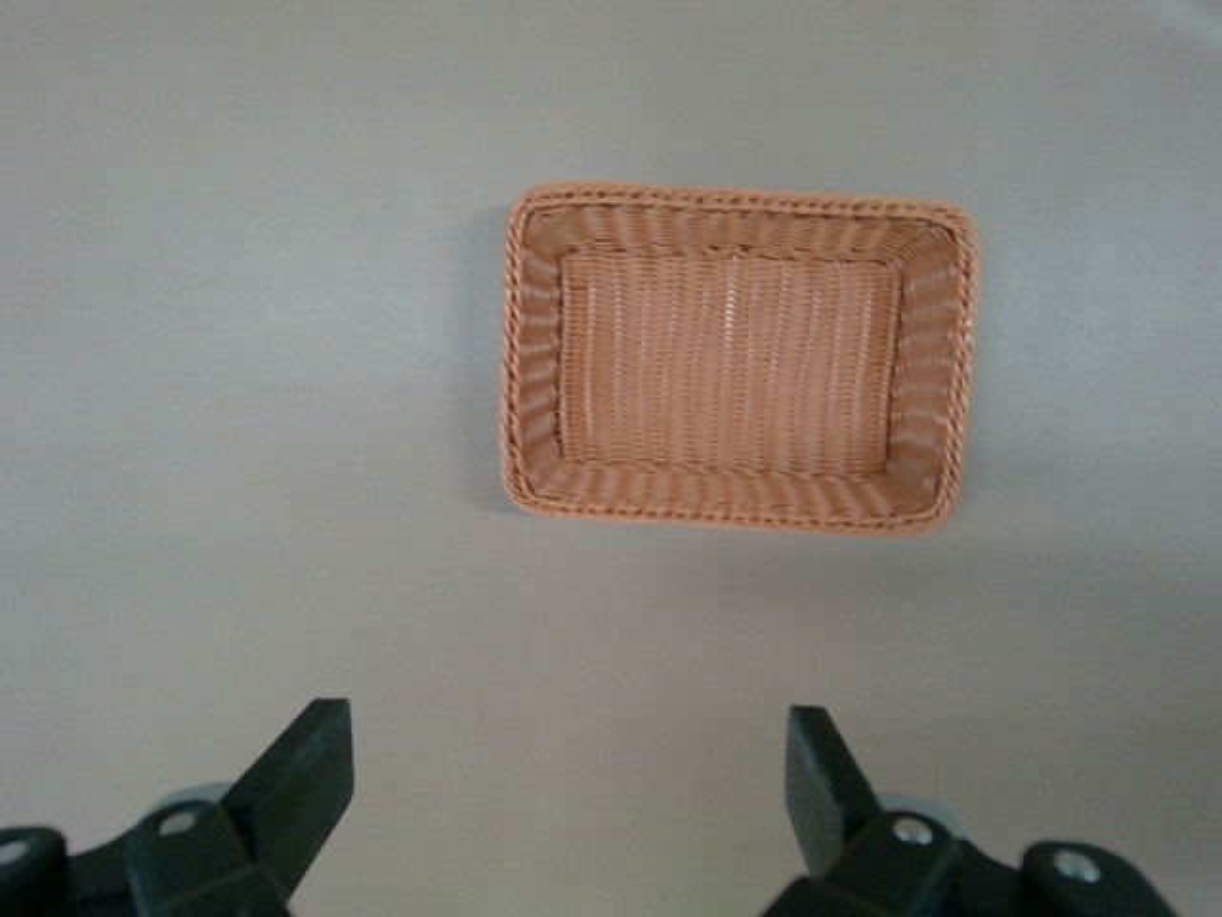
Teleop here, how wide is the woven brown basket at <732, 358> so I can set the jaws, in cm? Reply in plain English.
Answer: Looks like 24.4 cm.
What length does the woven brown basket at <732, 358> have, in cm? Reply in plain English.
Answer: Roughly 34.2 cm at its longest.
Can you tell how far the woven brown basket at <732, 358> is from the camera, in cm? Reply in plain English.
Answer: I'd say 60.4 cm.
